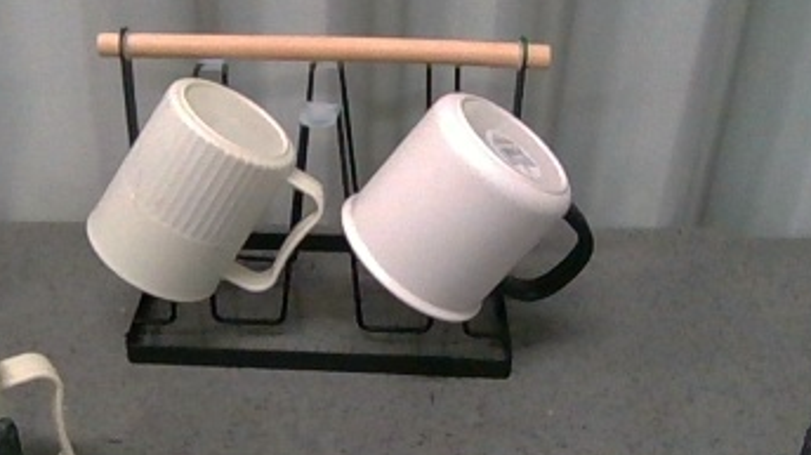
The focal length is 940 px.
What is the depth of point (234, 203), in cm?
48.4
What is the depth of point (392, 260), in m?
0.478
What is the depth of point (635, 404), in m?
0.524
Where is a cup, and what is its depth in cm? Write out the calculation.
Pixel: (206, 168)
Endpoints: (153, 295), (268, 114)
Apparent span = sqrt((268 - 153)^2 + (295 - 114)^2) = 214 px
Real span: about 11.5 cm
Depth = focal length * real span / apparent span = 940 * 11.5 / 214 = 50.5 cm
